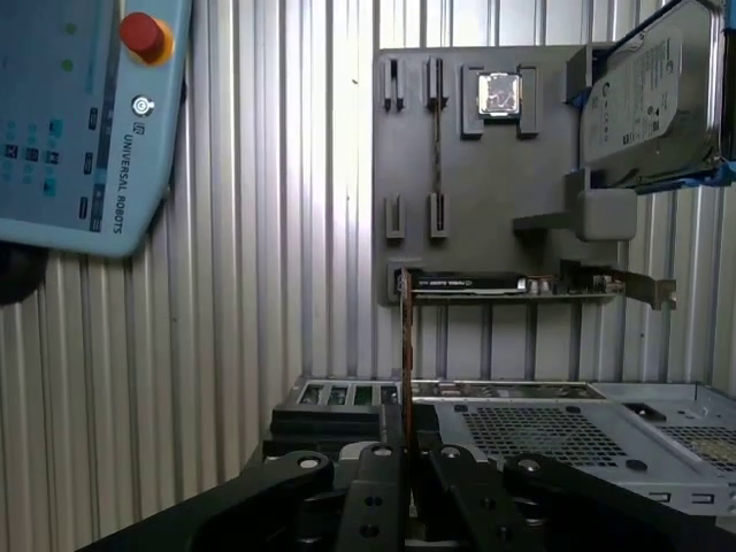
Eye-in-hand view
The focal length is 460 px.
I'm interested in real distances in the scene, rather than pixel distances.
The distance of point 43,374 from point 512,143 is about 46.6 cm.
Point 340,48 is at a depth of 38.3 cm.
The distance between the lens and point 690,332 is 39.6 cm.
